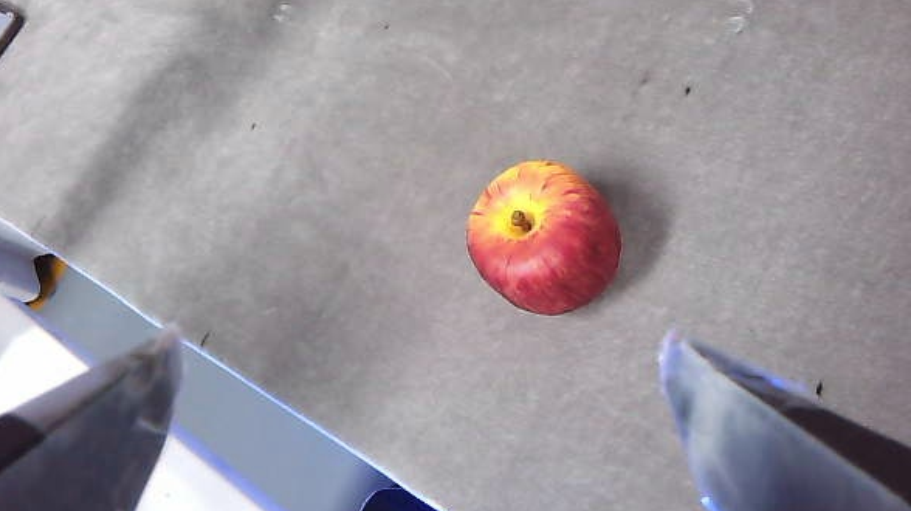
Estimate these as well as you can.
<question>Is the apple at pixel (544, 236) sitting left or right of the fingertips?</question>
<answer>Right.</answer>
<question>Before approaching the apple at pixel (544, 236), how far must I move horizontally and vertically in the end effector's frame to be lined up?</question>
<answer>Right by 0.054 m, down by 0.050 m.</answer>
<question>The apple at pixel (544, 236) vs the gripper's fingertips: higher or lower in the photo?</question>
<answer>Higher.</answer>
